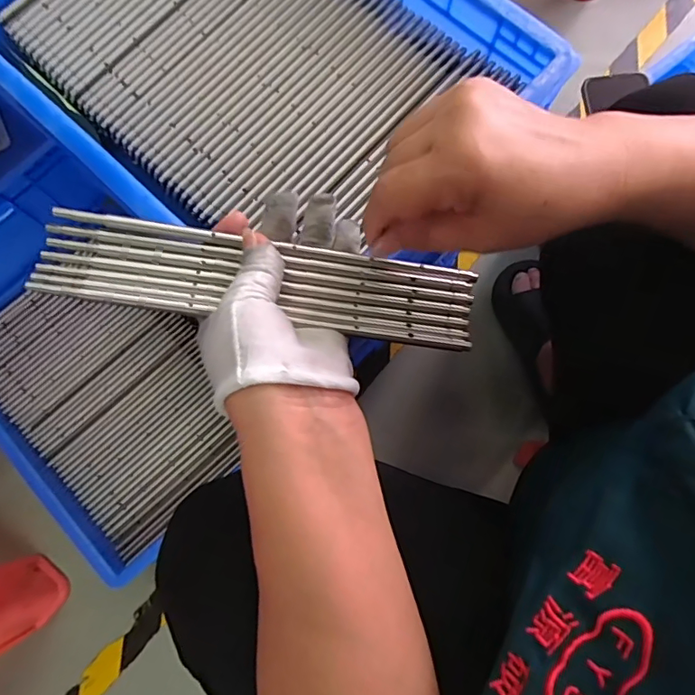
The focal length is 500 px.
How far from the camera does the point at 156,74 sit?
420 mm

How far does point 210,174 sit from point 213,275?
0.147 meters

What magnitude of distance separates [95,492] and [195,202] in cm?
43.6

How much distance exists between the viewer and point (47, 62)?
0.418 metres

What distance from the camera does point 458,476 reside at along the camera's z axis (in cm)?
68.1

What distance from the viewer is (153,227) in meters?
0.291

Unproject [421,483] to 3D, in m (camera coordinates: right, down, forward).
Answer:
(0.059, 0.110, 0.406)

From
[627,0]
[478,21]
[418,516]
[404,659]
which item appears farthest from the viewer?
[627,0]

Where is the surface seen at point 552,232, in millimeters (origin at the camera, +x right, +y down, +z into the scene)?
(101, -56, 246)

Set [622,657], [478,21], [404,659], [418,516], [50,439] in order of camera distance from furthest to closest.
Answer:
[50,439]
[478,21]
[418,516]
[404,659]
[622,657]

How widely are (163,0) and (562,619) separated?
0.524 m

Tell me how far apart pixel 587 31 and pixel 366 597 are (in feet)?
3.298

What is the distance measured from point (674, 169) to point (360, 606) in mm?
257

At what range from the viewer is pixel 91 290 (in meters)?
0.279

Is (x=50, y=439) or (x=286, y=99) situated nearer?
(x=286, y=99)

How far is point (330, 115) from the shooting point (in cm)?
41.3

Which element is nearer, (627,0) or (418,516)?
(418,516)

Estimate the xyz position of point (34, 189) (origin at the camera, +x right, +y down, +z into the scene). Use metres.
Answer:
(-0.378, -0.192, 0.608)

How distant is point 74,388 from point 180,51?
1.456 feet

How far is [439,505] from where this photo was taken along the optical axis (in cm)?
38.0

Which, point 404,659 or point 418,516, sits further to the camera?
point 418,516

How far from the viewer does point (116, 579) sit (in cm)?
59.4

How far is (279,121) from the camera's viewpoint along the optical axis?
413 mm
